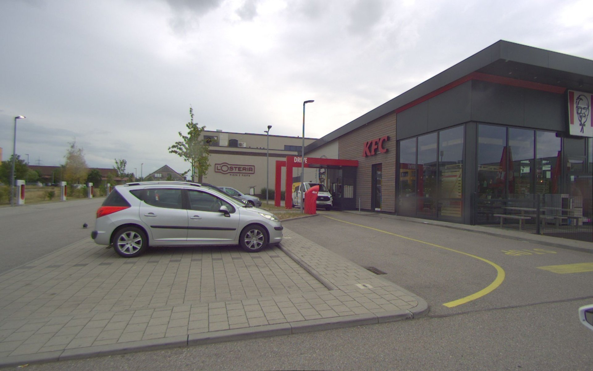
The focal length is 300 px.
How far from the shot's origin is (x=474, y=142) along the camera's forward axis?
41.1 feet

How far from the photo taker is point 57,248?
6.80 metres

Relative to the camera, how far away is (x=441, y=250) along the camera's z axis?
24.1ft

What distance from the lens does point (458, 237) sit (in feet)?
30.2

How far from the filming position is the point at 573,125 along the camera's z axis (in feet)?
46.0

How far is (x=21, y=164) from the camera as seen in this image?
4609 centimetres

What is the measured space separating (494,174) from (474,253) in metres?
14.4

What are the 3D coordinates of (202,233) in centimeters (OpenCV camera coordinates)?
(-210, 96, 662)

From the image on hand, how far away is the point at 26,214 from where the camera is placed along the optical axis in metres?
15.7

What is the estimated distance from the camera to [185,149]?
1614 centimetres

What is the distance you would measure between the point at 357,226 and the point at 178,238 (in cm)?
688

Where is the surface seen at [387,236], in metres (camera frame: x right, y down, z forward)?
(2.67, 1.41, 9.11)

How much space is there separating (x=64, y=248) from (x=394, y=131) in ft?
50.6

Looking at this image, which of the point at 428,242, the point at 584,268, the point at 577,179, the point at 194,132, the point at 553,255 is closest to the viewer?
the point at 584,268

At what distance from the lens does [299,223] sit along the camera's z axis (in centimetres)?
1230

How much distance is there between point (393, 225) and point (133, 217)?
356 inches

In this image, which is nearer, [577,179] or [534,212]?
[534,212]

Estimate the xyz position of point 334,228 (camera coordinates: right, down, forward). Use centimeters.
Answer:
(125, 139, 1074)

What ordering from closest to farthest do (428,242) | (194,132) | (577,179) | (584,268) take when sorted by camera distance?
(584,268)
(428,242)
(194,132)
(577,179)

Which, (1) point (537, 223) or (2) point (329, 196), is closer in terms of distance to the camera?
(1) point (537, 223)

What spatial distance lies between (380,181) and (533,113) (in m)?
7.88

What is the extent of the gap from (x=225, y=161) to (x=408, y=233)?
35.8 metres

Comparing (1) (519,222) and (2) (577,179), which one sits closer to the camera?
(1) (519,222)
